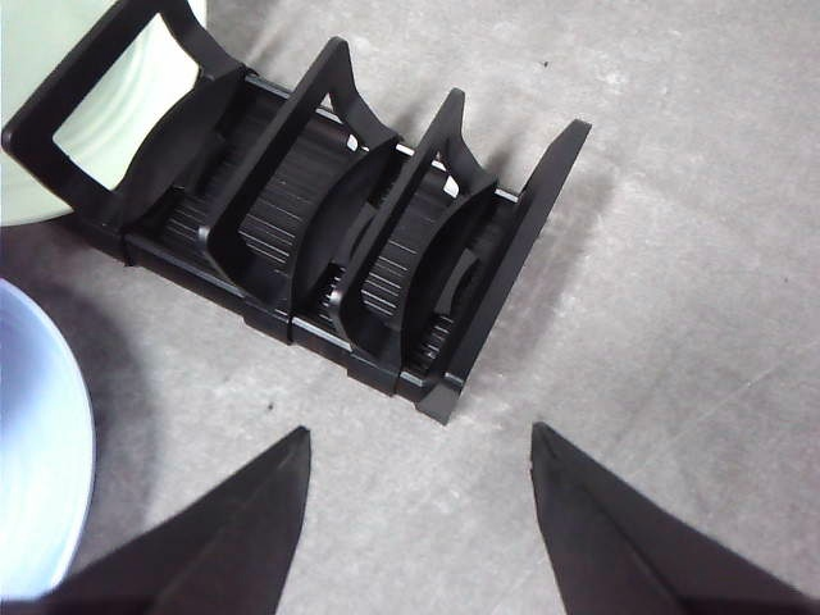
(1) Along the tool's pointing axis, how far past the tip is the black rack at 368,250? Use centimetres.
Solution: 9.3 centimetres
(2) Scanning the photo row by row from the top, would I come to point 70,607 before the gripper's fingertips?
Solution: no
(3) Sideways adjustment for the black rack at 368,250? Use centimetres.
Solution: left 1.9 centimetres
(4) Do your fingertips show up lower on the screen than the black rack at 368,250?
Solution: yes
